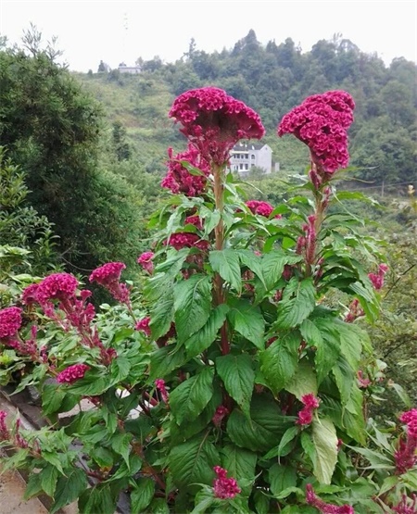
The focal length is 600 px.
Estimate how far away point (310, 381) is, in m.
1.112
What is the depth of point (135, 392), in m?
1.323
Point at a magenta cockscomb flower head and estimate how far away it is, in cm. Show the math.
Location: (215, 121)
Endpoints: (173, 104), (260, 138)
Apparent size = sqrt((260 - 173)^2 + (138 - 104)^2) = 93 px
Actual size ≈ 17.3 cm
Depth = focal length * actual size / apparent size = 600 * 17.3 / 93 = 111.6 cm
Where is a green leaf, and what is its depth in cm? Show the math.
Location: (192, 305)
Endpoints: (183, 341), (198, 274)
Apparent size = sqrt((198 - 183)^2 + (341 - 274)^2) = 69 px
Actual size ≈ 12.3 cm
Depth = focal length * actual size / apparent size = 600 * 12.3 / 69 = 107.0 cm
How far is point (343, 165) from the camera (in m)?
1.042
